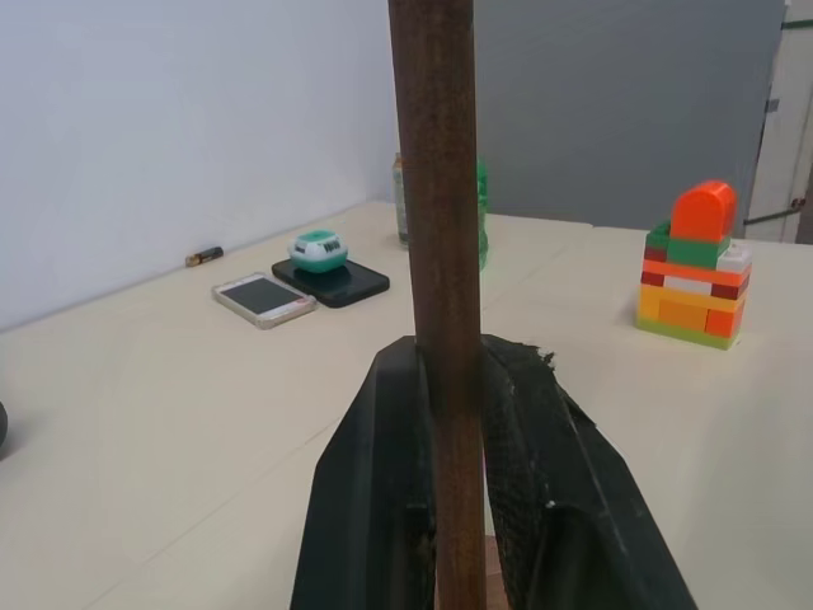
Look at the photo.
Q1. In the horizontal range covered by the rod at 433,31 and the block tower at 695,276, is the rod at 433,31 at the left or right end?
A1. left

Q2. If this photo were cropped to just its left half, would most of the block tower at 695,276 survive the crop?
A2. no

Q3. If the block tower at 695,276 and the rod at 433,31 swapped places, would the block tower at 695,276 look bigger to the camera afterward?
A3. yes

